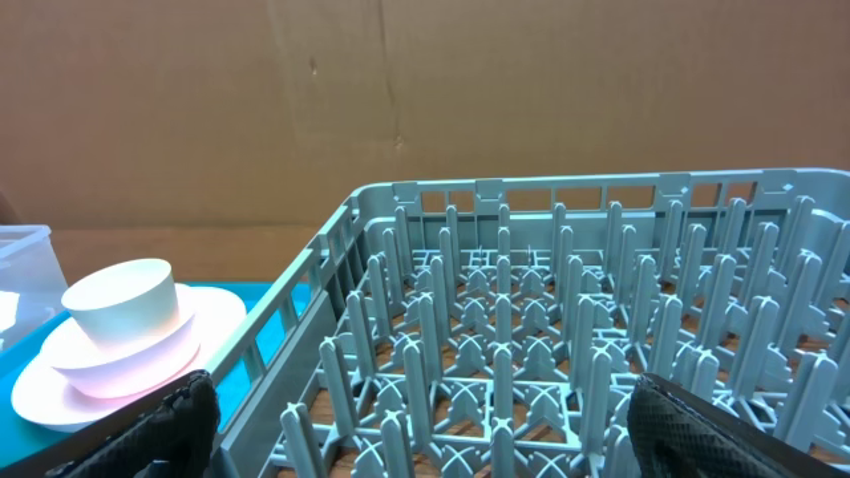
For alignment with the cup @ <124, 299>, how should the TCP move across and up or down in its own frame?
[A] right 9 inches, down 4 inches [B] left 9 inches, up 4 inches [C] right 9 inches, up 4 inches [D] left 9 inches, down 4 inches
[D] left 9 inches, down 4 inches
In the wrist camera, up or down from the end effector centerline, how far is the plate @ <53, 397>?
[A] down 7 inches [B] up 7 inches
[A] down 7 inches
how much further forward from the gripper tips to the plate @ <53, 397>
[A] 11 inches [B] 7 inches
[B] 7 inches
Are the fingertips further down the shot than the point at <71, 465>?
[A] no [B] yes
[A] no
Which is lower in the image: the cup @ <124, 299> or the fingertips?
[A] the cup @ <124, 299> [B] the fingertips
[B] the fingertips
